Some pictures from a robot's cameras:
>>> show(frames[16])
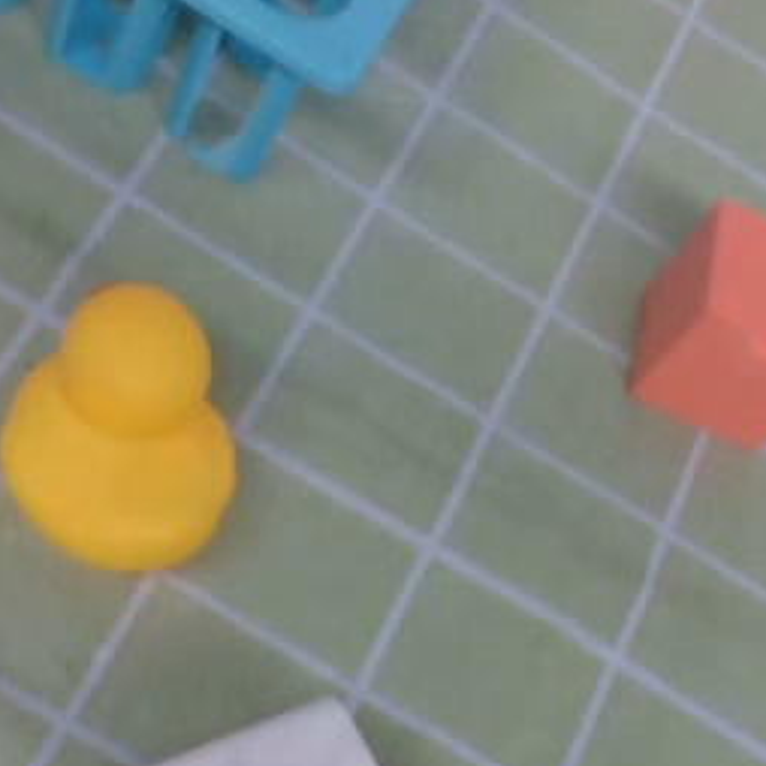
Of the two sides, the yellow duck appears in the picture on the left.
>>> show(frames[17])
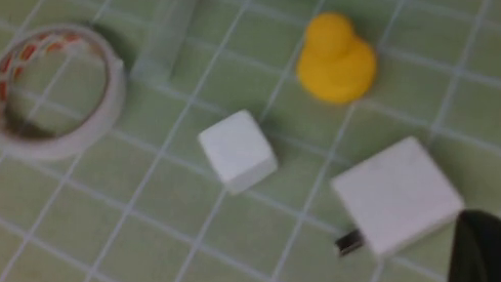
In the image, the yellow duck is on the right.
